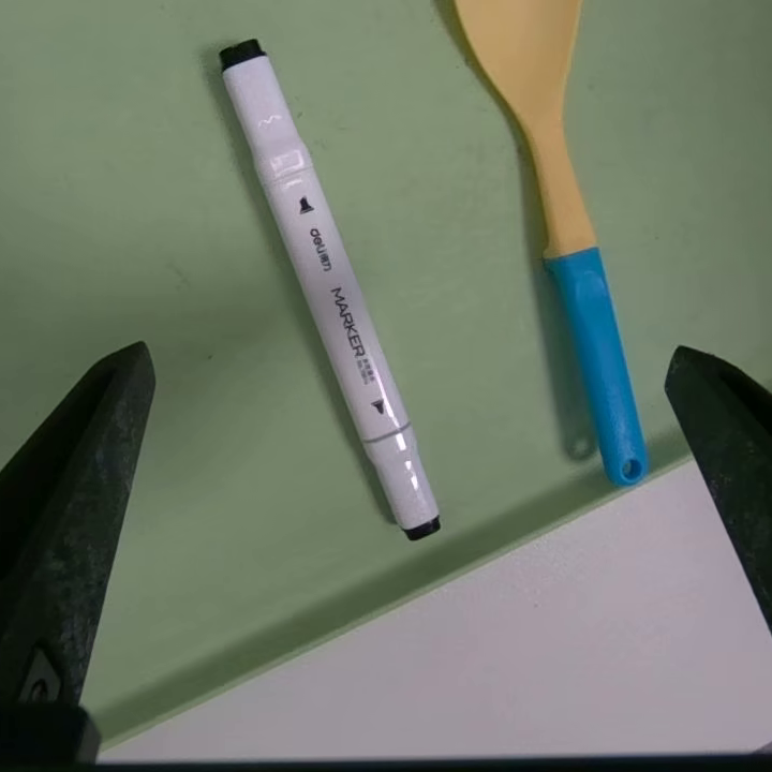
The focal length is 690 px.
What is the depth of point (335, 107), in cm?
20.4
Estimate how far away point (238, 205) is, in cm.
20.4
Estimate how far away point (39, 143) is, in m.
0.193
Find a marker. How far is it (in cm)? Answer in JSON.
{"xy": [282, 159], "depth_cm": 19.0}
